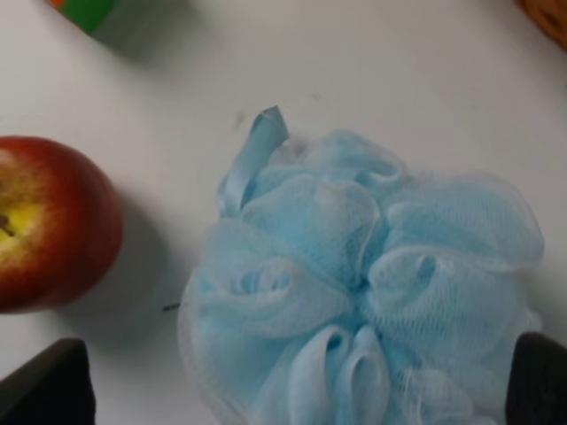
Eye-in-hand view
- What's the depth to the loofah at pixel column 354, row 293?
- 0.176 m.
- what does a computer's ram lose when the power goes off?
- the data stored in it
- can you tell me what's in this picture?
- a light blue mesh bath puff and a red apple sit on a white surface, with a couple of other things partly in view at the top and dark gripper fingers at the bottom corners.
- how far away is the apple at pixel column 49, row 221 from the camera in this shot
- 0.211 m.
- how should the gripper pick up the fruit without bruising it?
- close gently around its sides with just enough force to keep it from slipping.
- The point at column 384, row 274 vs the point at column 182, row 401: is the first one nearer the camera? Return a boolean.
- True
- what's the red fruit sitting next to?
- a blue bath puff
